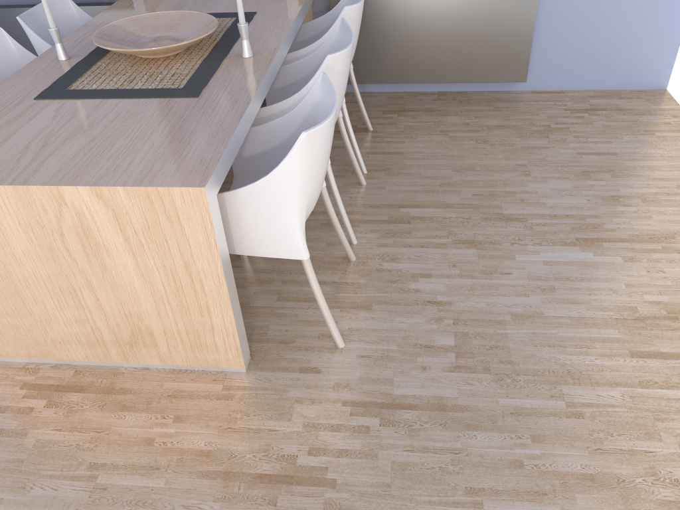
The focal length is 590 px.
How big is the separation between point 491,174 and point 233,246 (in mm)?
1542

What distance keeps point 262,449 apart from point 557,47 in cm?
293

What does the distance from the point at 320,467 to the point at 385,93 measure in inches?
104

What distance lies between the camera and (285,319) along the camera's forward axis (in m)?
2.15

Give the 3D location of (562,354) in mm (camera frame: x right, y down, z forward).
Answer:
(738, 331, 1952)

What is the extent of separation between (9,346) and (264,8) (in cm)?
186

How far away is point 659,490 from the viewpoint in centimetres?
157

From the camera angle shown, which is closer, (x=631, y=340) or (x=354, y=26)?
(x=631, y=340)

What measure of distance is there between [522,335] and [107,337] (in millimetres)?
1396

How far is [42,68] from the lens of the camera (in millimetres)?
2302

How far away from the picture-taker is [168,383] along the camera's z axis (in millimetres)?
1941

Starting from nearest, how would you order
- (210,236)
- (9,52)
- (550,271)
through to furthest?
(210,236), (550,271), (9,52)

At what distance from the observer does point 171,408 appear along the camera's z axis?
1.86 m

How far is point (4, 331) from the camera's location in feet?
6.42

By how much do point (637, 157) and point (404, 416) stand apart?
6.52ft

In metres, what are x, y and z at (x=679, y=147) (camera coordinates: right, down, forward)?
(1.73, -0.55, 2.99)

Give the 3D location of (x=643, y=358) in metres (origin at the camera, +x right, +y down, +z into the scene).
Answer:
(0.99, 0.34, 1.92)

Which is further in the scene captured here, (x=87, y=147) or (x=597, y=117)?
(x=597, y=117)

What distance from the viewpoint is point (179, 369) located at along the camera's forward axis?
1988 mm

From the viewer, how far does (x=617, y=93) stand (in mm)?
3550

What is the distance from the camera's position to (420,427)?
1.76m

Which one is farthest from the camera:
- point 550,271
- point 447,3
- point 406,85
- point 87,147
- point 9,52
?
point 406,85

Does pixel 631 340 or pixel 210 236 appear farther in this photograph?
pixel 631 340
